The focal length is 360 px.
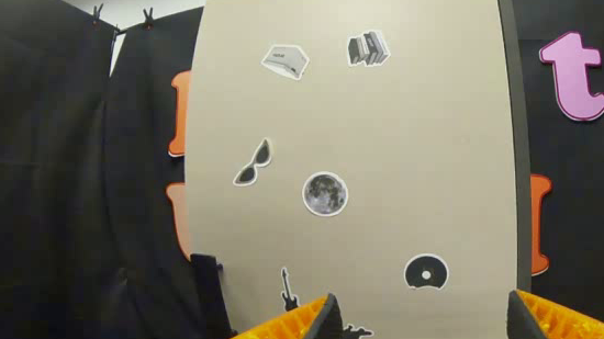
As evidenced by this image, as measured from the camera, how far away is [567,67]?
27.90 inches

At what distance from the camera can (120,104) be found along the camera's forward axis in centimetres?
113.4

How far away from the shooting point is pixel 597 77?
682 mm

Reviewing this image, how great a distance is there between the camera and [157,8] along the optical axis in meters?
1.576

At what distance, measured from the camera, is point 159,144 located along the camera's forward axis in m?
1.125

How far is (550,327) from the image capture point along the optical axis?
0.096 meters

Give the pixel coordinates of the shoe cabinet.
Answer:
(361, 213)
